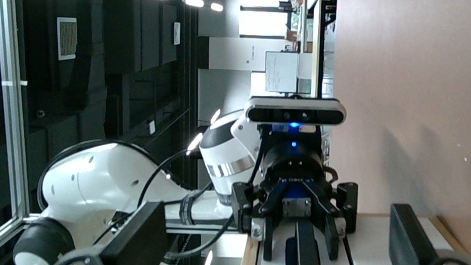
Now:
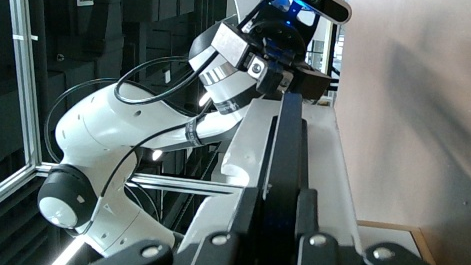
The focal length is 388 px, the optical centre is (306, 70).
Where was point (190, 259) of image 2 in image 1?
on the gripper
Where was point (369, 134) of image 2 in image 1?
[372, 145]
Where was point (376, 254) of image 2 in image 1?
on the gripper
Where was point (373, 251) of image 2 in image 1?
on the gripper
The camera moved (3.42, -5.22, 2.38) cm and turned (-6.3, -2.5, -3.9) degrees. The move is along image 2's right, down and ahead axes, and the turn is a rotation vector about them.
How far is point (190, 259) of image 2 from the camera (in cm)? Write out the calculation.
Match in image 1: it moves with the camera, so can't triangulate
Estimated depth ~ 11.6 cm
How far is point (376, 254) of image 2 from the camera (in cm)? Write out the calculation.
Match in image 1: it moves with the camera, so can't triangulate
Estimated depth ~ 10.9 cm
